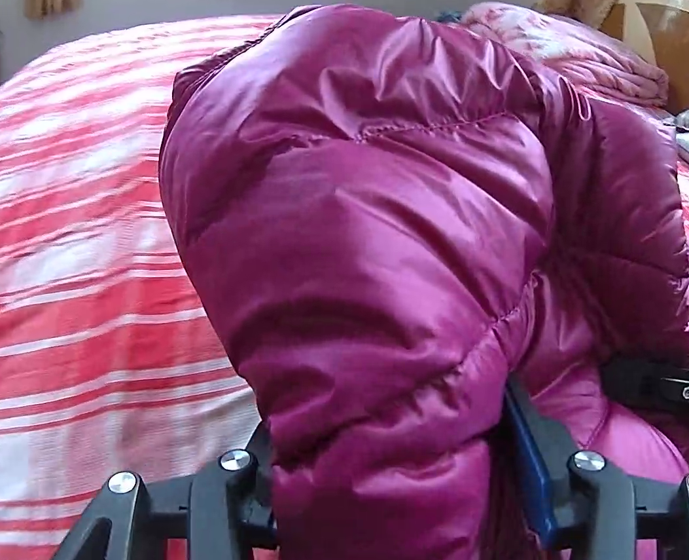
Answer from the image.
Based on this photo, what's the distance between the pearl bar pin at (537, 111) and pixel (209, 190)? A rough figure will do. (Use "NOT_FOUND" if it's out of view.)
NOT_FOUND

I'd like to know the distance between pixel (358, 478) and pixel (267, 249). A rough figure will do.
0.05 m

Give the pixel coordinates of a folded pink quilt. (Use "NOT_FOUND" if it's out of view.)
(569, 44)

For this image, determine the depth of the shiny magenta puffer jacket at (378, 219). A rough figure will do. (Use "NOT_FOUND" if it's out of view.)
0.09 m

